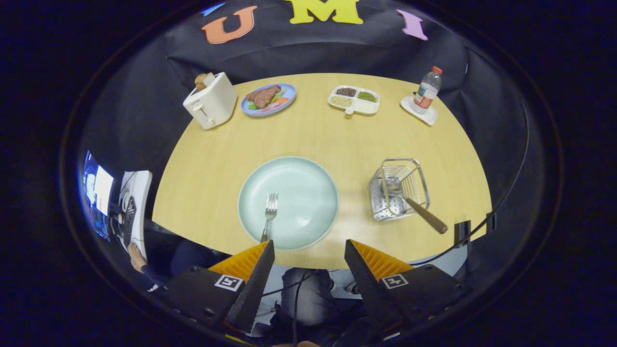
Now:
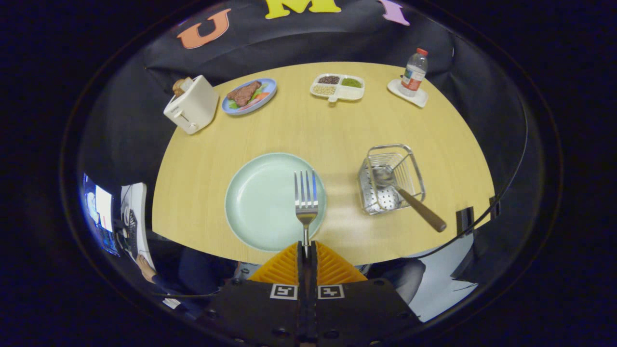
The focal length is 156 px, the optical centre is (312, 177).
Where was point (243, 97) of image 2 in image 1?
[263, 99]
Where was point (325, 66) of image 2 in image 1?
[343, 77]
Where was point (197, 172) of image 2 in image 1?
[209, 167]
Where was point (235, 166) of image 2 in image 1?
[250, 166]
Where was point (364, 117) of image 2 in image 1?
[377, 130]
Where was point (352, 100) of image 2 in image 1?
[366, 114]
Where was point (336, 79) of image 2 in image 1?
[353, 91]
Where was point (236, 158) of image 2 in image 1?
[252, 158]
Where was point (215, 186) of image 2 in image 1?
[227, 183]
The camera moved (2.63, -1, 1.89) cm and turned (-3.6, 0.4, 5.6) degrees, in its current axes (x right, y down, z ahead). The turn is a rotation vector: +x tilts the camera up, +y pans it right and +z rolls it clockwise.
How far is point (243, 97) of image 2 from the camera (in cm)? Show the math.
In image 1: (263, 99)
Lens distortion: too large to triangulate
Estimated depth ≈ 40.4 cm
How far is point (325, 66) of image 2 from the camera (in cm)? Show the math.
In image 1: (343, 77)
Lens distortion: too large to triangulate
Estimated depth ≈ 48.1 cm
